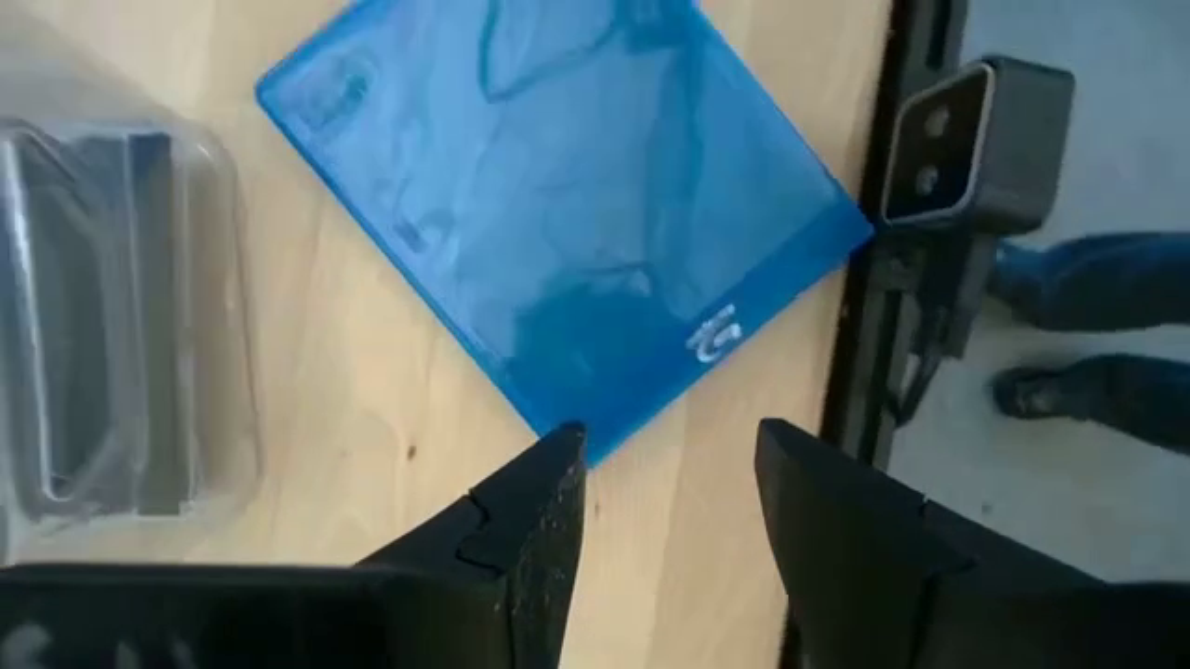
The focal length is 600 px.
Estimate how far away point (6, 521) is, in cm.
20.5
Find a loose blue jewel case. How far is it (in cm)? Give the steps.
Location: (560, 207)
Endpoints: (411, 285), (719, 33)
Apparent size = √((719 - 411)² + (285 - 33)²) = 398 px
Actual size ≈ 13.7 cm
Distance from the camera = focal length · actual size / apparent size = 600 · 13.7 / 398 = 20.7 cm
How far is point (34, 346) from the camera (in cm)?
20.1
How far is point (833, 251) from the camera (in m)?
0.212
